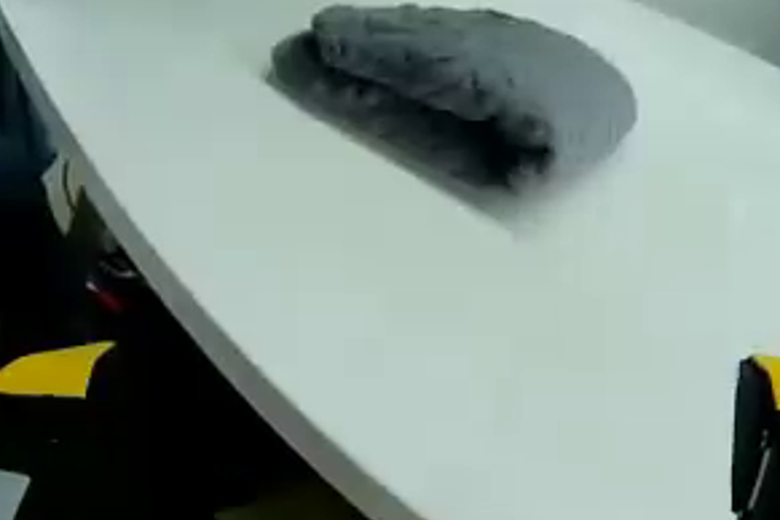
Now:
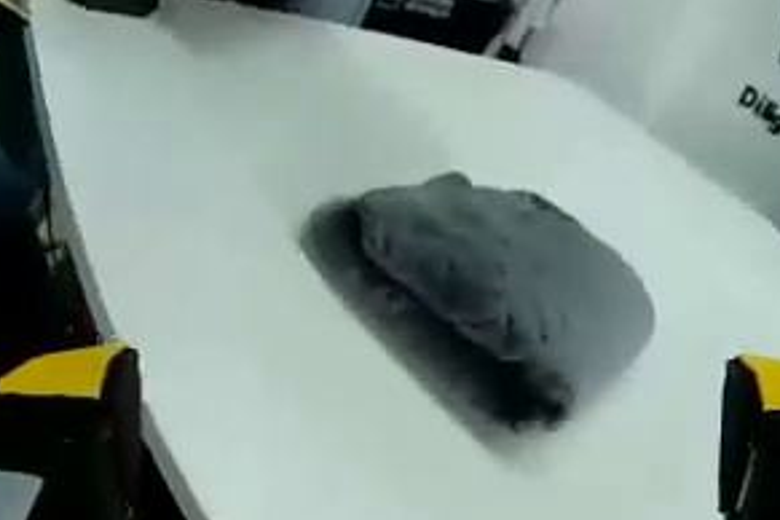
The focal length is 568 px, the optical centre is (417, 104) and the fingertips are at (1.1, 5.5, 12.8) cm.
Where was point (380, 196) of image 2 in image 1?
[330, 12]
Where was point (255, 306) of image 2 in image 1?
[228, 127]
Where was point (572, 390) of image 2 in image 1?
[553, 130]
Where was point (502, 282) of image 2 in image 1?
[457, 50]
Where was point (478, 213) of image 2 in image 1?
[432, 19]
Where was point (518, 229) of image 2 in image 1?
[474, 26]
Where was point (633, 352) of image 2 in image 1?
[620, 130]
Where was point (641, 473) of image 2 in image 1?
[654, 232]
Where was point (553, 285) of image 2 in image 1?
[512, 51]
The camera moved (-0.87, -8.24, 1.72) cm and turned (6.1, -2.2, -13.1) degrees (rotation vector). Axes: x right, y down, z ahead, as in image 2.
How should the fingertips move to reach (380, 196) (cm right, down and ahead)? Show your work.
In image 1: (330, 12)
Lens distortion: small
Without the rotation = (330, 12) rotated by (-6.1, 2.2, 13.1) degrees = (369, 59)
Parallax in y = 59 − 196 = -137 px
Pixels from centre = 59 − 104 = -45 px
Depth = (focal length × move down − pixels from centre × move ahead) ÷ parallax = (568 × (-8.24) − (-45) × 1.72) ÷ (-137) = (-4680.32 − (-77.4)) ÷ (-137) = -4602.92 ÷ (-137) = 33.6 cm
Right of the camera = (x − centre x) × depth ÷ focal length = (380 − 417) × 33.6 ÷ 568 = -2.2 cm
Down from the camera = (y − centre y) × depth ÷ focal length = (196 − 104) × 33.6 ÷ 568 = 5.4 cm
Offset = (right, down, depth) − fingertips = (-2.2, 5.4, 33.6) − (1.1, 5.5, 12.8) = (-3.3, -0.1, 20.8) cm
Between the fingers? no
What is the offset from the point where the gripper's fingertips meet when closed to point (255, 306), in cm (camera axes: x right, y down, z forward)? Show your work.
In image 1: (228, 127)
Lens distortion: too large to triangulate
Depth by eye ≈ 26.8 cm
Right of the camera ≈ -8.2 cm
Down from the camera ≈ 10.3 cm
Offset = (right, down, depth) − fingertips = (-8.2, 10.3, 26.8) − (1.1, 5.5, 12.8) = (-9.3, 4.8, 14.0) cm
Between the fingers? no
